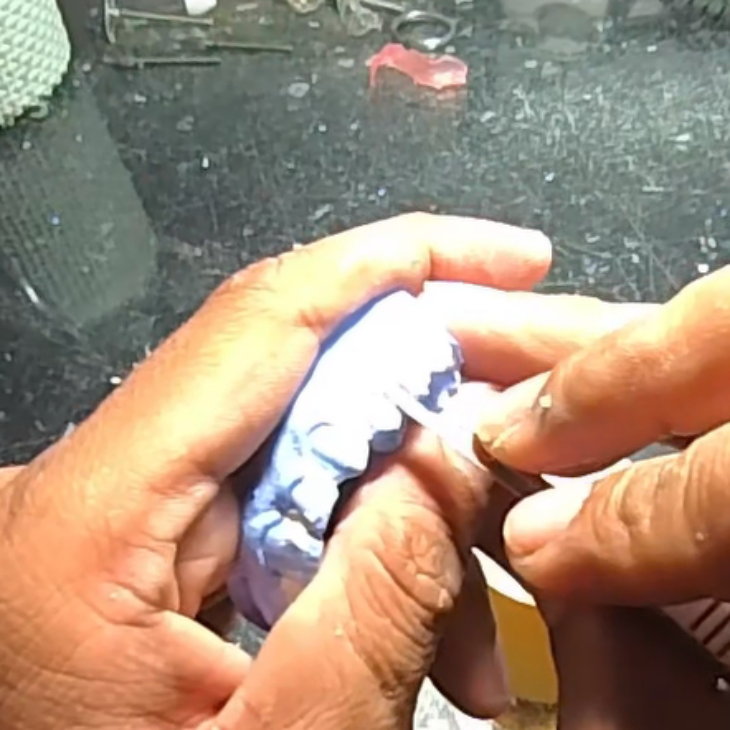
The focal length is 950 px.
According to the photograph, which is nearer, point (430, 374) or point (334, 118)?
point (430, 374)

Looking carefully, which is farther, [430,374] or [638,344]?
[430,374]

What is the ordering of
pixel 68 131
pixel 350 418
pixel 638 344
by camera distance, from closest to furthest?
pixel 638 344, pixel 350 418, pixel 68 131

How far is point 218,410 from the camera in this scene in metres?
0.124

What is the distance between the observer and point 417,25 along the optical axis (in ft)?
1.375

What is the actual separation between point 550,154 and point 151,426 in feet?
0.904

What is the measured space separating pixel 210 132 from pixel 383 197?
0.085 m

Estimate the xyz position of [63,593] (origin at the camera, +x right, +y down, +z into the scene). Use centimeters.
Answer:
(-3.4, 2.6, 11.2)

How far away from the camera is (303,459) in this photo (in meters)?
0.129

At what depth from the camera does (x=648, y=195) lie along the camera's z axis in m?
0.342

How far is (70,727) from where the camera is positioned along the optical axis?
112 millimetres

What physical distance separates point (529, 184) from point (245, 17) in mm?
175

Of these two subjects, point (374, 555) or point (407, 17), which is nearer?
point (374, 555)

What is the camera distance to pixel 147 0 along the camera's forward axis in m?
0.465

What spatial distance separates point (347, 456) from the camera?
0.129 metres

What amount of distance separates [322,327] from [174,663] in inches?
1.86

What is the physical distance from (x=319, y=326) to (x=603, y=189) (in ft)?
0.797

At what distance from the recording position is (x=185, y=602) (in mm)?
127

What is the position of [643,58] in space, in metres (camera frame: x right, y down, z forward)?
(0.119, -0.131, 0.394)

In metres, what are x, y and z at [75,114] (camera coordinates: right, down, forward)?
(-0.121, -0.105, 0.407)

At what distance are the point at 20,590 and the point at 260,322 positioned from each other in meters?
0.043

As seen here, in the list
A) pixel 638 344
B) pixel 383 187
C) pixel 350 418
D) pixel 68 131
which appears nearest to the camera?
pixel 638 344

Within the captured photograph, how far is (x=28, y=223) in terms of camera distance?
367 mm
